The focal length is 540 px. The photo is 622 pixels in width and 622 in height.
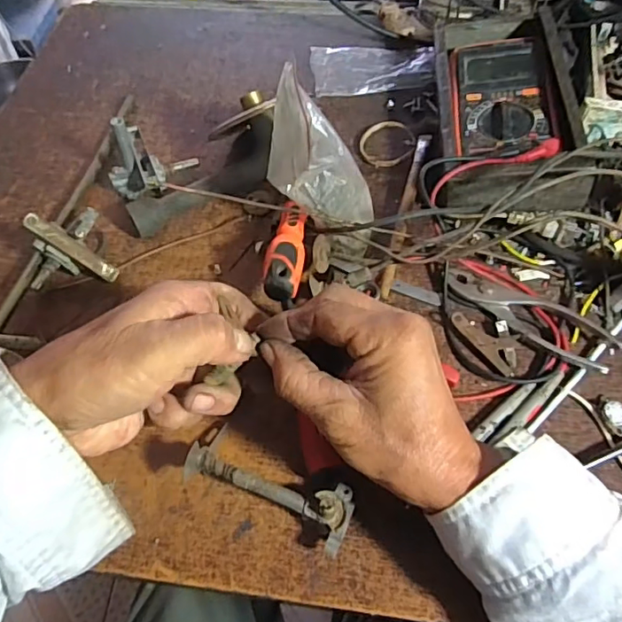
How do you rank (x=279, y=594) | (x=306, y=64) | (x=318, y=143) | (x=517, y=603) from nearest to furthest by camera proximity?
(x=517, y=603), (x=279, y=594), (x=318, y=143), (x=306, y=64)

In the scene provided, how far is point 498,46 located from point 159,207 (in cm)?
34.9

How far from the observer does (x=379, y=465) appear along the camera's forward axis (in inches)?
10.56

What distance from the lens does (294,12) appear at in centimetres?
64.4

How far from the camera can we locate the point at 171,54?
1.965ft

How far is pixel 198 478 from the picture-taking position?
1.159ft

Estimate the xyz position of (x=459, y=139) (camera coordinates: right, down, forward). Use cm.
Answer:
(12.5, -14.5, 45.4)

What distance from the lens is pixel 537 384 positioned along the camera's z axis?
376 mm

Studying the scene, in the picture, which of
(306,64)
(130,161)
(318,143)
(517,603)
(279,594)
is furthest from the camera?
(306,64)

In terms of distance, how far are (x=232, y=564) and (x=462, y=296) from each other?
0.246 meters

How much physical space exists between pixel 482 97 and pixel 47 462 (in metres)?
0.442

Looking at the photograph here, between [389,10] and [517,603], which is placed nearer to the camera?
[517,603]

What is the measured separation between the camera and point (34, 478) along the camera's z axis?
248 millimetres

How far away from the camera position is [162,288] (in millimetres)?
285

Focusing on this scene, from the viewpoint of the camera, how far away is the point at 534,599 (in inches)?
9.82

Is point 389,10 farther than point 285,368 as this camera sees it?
Yes

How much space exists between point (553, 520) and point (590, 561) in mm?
22

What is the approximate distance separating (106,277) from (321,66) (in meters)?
0.314

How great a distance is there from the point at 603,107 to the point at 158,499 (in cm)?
47.8

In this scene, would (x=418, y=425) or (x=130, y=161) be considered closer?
(x=418, y=425)

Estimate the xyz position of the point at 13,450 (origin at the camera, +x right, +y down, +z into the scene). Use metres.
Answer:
(-0.134, 0.063, 0.242)

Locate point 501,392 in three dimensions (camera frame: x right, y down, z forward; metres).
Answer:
(0.134, 0.057, 0.377)

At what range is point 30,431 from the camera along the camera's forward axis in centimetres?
24.6
